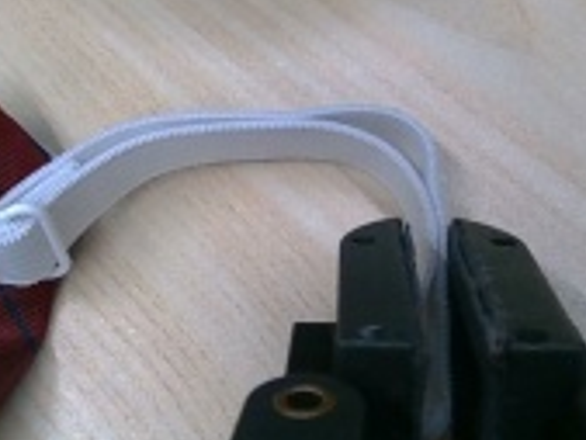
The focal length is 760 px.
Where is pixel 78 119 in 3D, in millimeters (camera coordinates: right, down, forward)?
(-35, -17, 128)

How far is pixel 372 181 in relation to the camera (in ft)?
0.390

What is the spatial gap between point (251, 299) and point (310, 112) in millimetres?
31

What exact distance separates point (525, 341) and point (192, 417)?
0.057m

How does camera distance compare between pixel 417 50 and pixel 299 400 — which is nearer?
pixel 299 400

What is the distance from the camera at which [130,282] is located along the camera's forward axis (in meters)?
0.118

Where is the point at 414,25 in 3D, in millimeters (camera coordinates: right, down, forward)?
(21, -33, 128)

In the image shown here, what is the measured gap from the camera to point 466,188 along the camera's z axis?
4.63 inches

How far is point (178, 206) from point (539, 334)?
6.7cm

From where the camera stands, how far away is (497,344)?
0.230ft

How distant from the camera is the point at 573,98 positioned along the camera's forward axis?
121 mm

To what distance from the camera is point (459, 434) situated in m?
0.082

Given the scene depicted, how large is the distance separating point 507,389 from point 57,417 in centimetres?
7.0

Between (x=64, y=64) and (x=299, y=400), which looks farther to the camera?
(x=64, y=64)

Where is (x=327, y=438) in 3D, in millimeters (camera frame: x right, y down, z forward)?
(3, 18, 63)

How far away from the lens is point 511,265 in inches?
3.27

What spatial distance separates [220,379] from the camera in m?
0.112

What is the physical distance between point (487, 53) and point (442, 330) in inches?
2.21

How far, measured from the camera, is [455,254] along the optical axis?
0.089 metres

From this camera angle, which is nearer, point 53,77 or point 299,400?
point 299,400
